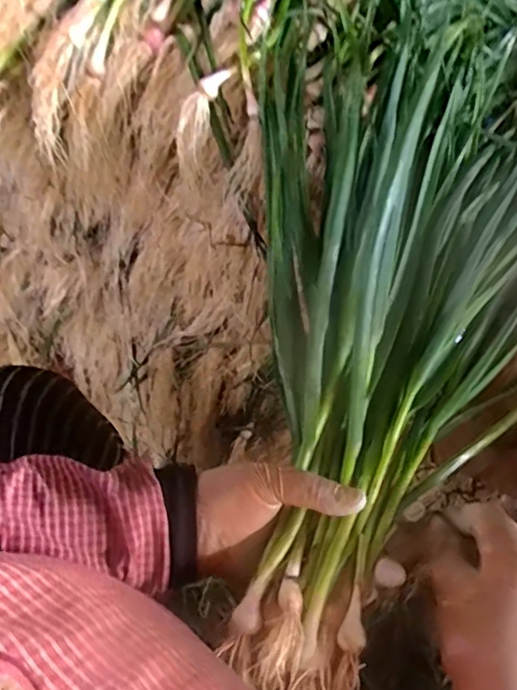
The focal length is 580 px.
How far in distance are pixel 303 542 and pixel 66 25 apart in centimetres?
44.3

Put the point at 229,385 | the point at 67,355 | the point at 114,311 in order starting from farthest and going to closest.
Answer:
1. the point at 67,355
2. the point at 114,311
3. the point at 229,385

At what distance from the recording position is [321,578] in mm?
329

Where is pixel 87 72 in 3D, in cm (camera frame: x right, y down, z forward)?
(-14.2, -22.8, 50.8)

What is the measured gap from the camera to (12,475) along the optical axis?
359 millimetres

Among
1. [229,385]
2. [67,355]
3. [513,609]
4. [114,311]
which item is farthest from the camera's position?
[67,355]

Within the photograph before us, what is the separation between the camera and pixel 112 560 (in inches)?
13.58

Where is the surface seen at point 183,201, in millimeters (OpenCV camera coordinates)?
(-71, -137, 571)

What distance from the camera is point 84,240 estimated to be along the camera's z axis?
670 mm

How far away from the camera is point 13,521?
32.8 cm

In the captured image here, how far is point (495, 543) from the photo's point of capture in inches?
12.28

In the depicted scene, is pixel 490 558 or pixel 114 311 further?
pixel 114 311

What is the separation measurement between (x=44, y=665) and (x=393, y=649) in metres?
0.643

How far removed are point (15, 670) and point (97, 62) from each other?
1.514 feet

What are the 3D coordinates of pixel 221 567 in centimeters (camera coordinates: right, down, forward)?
(-2.3, 13.8, 35.6)

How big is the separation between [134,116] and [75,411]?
10.61 inches

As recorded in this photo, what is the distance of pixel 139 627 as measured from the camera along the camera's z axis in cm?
26.3

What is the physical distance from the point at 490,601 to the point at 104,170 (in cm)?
50.7

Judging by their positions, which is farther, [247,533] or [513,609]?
[247,533]

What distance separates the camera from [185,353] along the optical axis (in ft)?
2.158

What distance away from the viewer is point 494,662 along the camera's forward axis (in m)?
0.278

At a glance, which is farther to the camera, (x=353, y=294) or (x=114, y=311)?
(x=114, y=311)

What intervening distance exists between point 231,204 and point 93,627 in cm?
36.0
